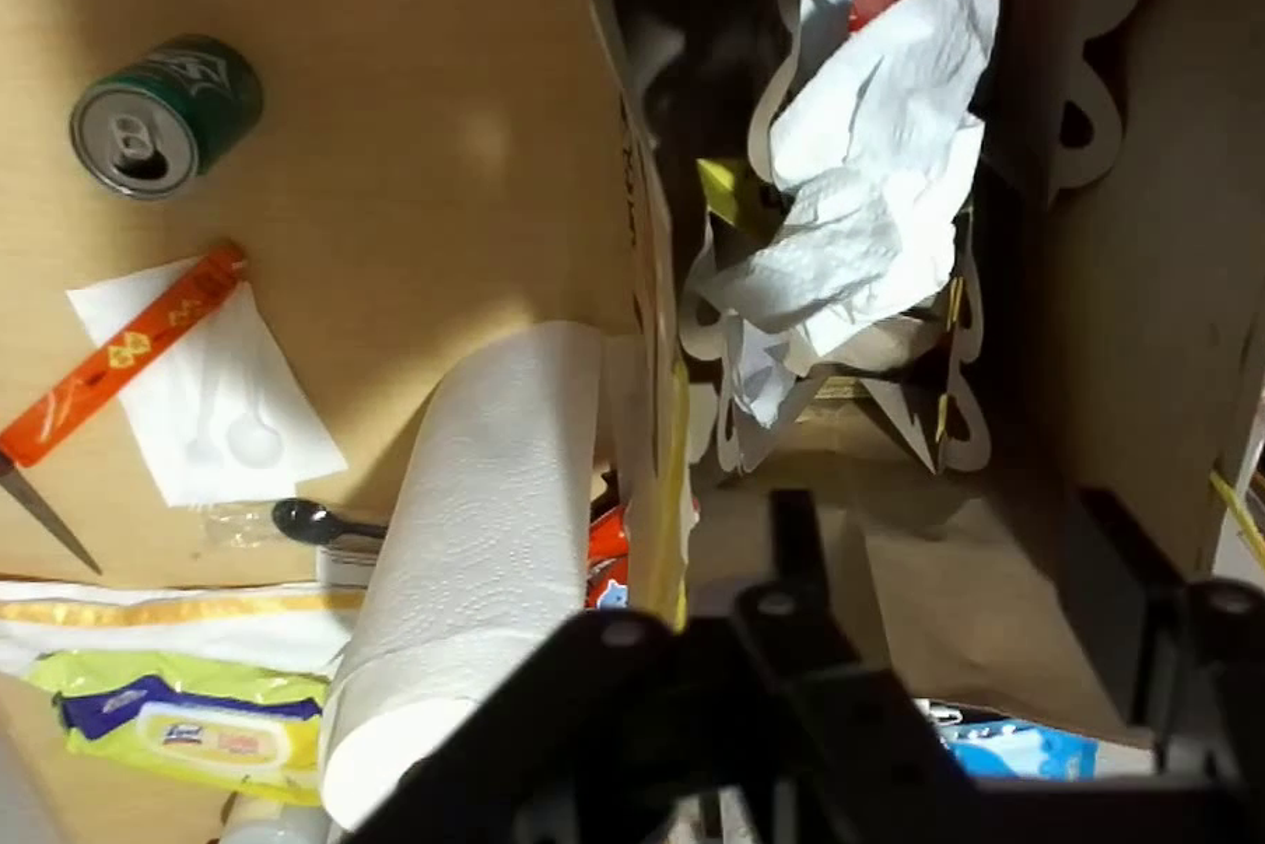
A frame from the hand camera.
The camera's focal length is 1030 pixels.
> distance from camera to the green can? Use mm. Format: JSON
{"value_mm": 467}
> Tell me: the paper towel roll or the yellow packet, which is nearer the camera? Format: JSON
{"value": "paper towel roll"}
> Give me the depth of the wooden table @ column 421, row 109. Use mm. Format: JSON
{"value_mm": 573}
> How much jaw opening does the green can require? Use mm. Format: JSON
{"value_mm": 60}
